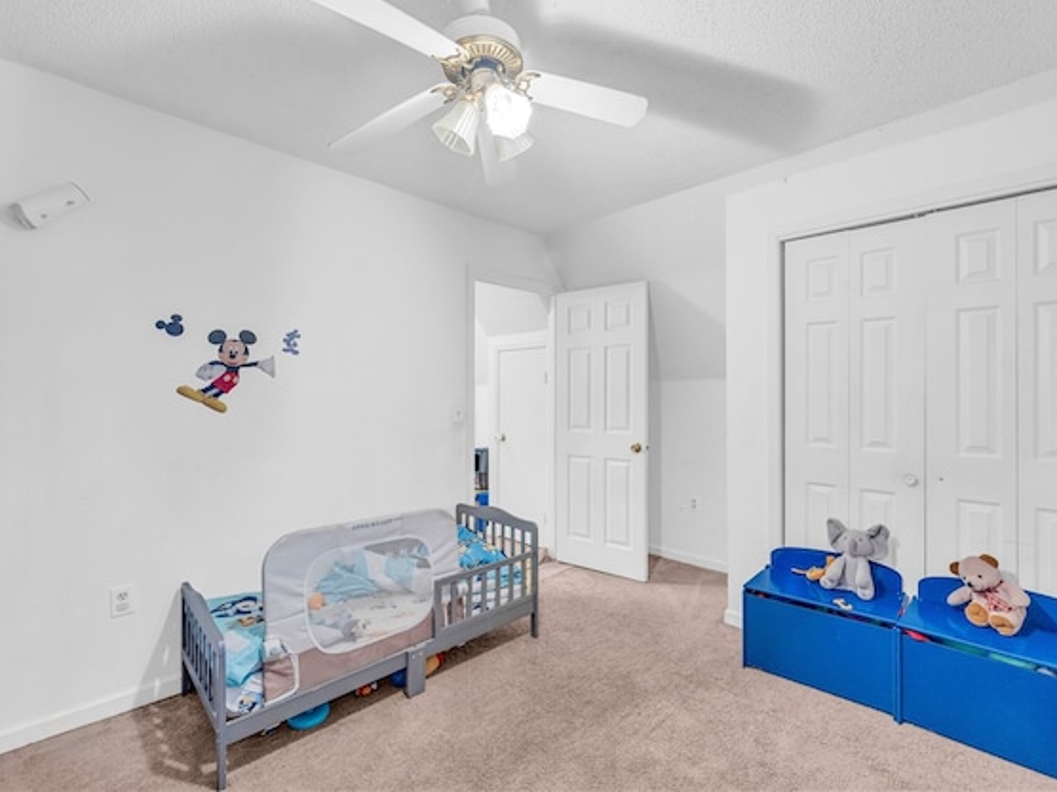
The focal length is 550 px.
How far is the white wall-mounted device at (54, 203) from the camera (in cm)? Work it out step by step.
Edges: (15, 220), (83, 187)
Physical span ≈ 26.7 cm
Apparent span = √((83 - 15)² + (220 - 187)²) = 76 px
Depth = focal length × physical span / apparent span = 550 × 26.7 / 76 = 193.2 cm
